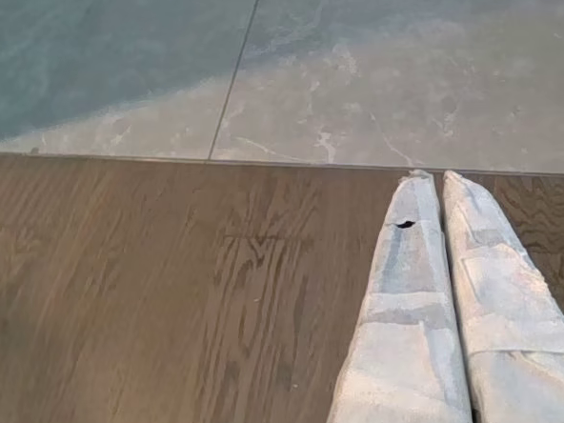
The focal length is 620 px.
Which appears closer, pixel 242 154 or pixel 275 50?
pixel 242 154

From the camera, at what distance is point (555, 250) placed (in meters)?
0.80

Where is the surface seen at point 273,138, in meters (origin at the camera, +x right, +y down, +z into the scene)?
(-0.010, -0.113, 0.995)

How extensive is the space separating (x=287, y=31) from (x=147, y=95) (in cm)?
27.0

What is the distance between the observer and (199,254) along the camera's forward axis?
35.12 inches

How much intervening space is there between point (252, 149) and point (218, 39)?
27.6 cm

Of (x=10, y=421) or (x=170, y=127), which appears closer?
(x=10, y=421)

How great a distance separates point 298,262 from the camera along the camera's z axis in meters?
0.86

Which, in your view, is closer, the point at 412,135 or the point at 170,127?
the point at 412,135

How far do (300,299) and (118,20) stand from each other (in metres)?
0.70

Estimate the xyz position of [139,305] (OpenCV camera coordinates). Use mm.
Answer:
(-185, 126, 860)

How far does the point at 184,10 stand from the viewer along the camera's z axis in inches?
47.79

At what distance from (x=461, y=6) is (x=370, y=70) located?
0.24m

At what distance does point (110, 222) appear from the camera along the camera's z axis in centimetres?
94.7

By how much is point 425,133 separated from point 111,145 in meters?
0.49

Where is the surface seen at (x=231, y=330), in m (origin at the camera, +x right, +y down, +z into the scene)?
(-0.062, 0.154, 0.817)

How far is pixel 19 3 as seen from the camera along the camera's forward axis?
1294mm

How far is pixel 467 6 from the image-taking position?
3.654ft

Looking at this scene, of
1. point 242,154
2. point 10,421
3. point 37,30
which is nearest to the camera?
point 10,421

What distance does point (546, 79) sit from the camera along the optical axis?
97.9 cm

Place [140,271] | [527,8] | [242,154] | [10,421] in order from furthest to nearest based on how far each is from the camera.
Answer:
[527,8] > [242,154] > [140,271] > [10,421]

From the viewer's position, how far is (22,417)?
79.8 centimetres

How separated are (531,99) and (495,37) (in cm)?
15.8
